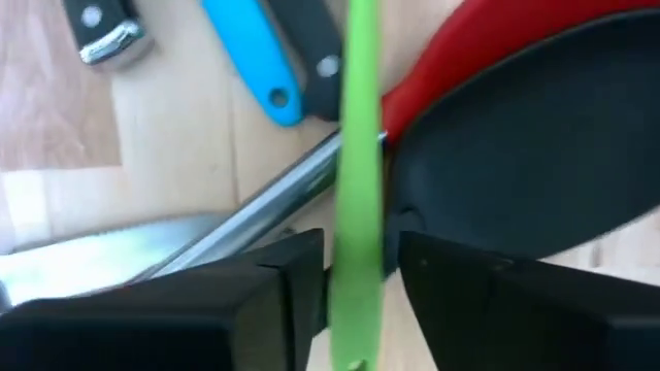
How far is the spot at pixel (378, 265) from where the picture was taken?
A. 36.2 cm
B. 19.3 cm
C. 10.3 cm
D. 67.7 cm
C.
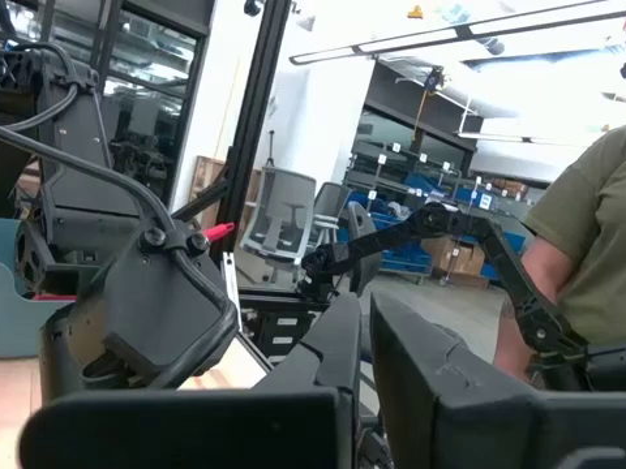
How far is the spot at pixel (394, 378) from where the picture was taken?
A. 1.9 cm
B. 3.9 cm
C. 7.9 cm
C.
